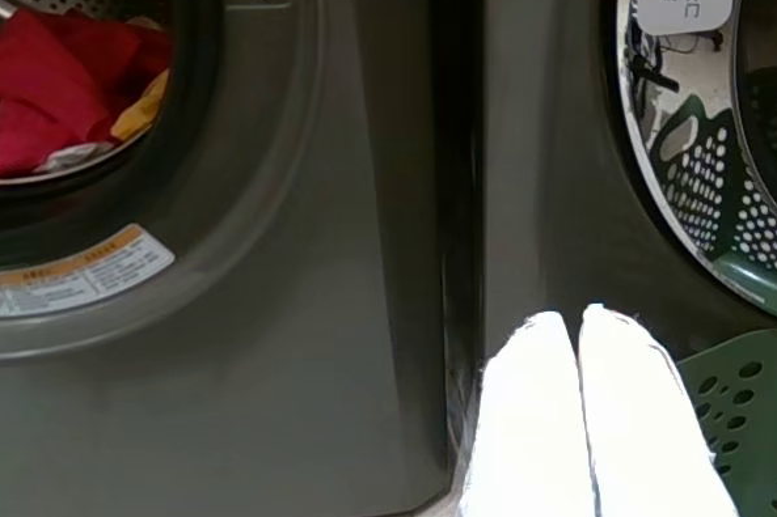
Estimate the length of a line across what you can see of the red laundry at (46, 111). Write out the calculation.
Actual size ≈ 12.0 cm
Edges: (36, 167), (65, 15)
Size in the image = √((65 - 36)² + (167 - 15)²) = 155 px
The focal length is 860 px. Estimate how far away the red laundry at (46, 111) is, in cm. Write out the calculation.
Depth = focal length × actual size / size in the image = 860 × 12.0 / 155 = 66.6 cm
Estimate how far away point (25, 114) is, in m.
0.63
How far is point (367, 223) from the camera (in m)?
0.57
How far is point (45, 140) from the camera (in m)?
0.64
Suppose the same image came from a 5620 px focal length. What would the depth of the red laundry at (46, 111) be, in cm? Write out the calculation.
Depth = focal length × actual size / size in the image = 5620 × 12.0 / 155 = 435.1 cm
